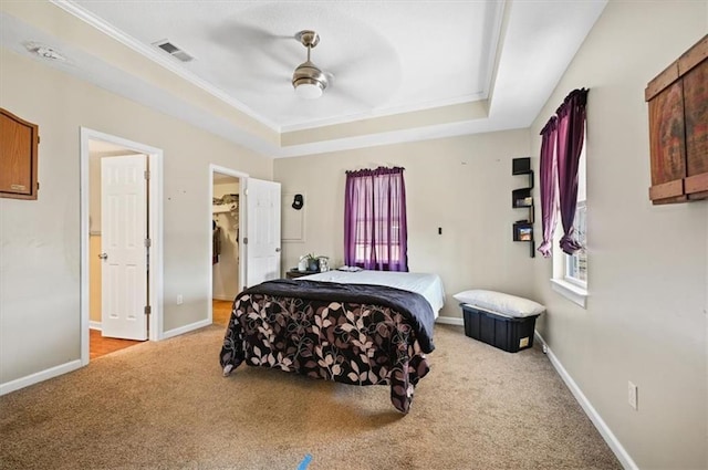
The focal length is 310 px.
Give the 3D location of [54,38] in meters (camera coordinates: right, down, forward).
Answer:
(-2.10, -1.38, 2.19)

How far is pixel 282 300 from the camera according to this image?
2.49m

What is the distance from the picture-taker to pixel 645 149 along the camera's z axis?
4.66 feet

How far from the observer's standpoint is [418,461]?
161 centimetres

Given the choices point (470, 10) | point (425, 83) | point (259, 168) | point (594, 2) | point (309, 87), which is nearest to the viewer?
point (594, 2)

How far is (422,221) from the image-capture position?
4.38m

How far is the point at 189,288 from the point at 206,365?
1.36m

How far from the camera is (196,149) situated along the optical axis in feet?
12.9

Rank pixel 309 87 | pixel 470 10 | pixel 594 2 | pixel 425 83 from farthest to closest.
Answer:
pixel 425 83 > pixel 309 87 > pixel 470 10 > pixel 594 2

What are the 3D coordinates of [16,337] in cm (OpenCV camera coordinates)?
(-254, 77, 235)

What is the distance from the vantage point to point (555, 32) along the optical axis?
6.92 feet

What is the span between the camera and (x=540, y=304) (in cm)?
332

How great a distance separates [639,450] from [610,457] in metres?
0.24

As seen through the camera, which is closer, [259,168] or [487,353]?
[487,353]

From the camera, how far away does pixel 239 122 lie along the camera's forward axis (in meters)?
3.92

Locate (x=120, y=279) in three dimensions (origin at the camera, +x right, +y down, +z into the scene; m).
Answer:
(-2.70, 0.51, 3.60)

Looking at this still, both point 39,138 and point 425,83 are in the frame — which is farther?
point 425,83

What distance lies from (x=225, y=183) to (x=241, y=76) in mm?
2876

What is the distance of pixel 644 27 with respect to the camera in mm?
1448

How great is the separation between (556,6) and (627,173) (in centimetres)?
111

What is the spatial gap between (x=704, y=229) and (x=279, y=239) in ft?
15.6

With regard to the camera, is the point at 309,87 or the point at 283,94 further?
the point at 283,94

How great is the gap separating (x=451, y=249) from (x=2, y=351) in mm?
4392
